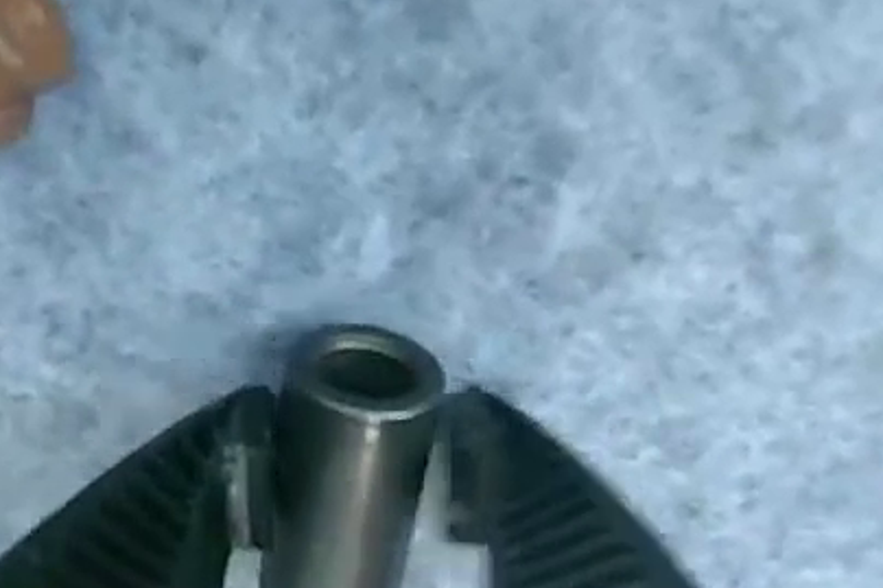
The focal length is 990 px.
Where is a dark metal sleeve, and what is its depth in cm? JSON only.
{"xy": [363, 387], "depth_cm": 11.0}
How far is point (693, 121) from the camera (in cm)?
10.1
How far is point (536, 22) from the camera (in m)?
0.097
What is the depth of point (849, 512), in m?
0.124
